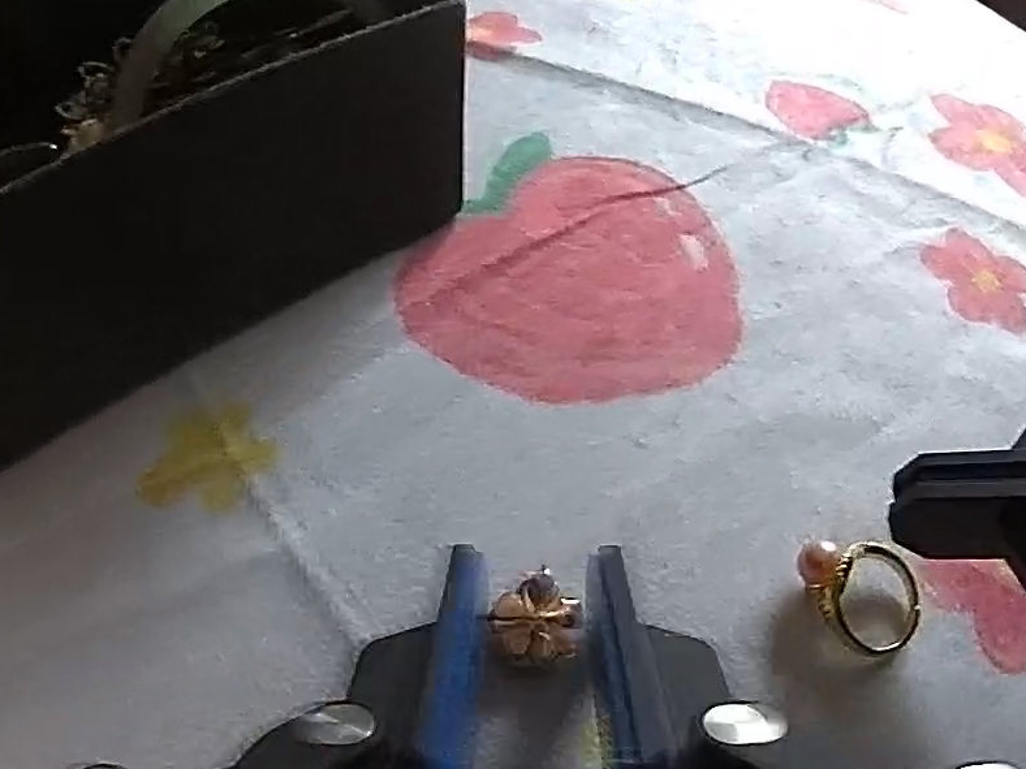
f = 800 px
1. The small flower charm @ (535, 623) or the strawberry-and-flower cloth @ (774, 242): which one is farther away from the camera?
the strawberry-and-flower cloth
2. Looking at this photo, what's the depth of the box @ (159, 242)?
13 centimetres
